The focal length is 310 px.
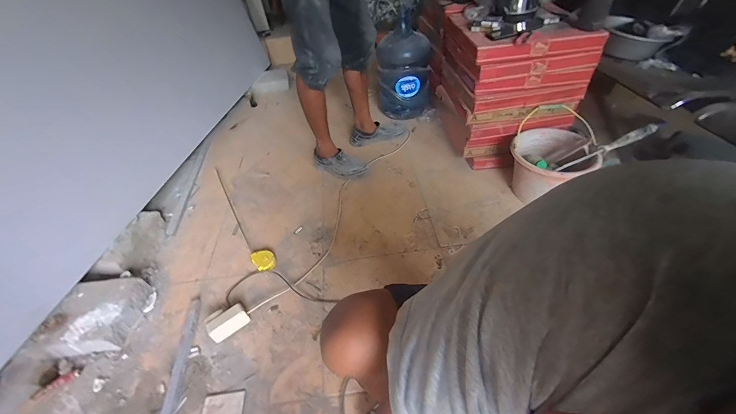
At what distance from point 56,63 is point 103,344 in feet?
4.214

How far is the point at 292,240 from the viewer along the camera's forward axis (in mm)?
1129

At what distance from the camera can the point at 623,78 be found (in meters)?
1.037

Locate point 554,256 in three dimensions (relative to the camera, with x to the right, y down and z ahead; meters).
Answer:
(0.086, 0.023, 0.142)

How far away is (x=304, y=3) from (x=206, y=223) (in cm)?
85.1

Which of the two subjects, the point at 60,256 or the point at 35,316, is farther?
the point at 60,256

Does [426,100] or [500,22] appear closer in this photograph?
[500,22]

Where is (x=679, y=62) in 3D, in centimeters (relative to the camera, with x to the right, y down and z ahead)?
(104.6, -48.4, 103.8)

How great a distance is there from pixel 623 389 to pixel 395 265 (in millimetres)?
904

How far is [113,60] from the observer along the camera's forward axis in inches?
60.97

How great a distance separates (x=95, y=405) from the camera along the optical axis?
2.598 feet

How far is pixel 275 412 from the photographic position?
74.8 cm

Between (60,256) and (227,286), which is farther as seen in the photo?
(60,256)

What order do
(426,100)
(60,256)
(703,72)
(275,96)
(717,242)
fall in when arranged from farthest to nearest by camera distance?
1. (275,96)
2. (426,100)
3. (60,256)
4. (703,72)
5. (717,242)

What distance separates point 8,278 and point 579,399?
155.5cm

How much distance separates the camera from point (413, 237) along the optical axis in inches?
42.87

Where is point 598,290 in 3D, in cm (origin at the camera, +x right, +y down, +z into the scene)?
(9.4, 3.4, 12.7)

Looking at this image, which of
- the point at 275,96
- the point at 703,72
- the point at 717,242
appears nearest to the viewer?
the point at 717,242

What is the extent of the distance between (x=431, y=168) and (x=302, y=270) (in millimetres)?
702

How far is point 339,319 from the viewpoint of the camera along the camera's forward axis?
16.19 inches

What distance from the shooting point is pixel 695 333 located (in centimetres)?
11.3

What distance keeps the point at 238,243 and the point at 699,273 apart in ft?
3.857

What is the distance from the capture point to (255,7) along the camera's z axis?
2.178 metres
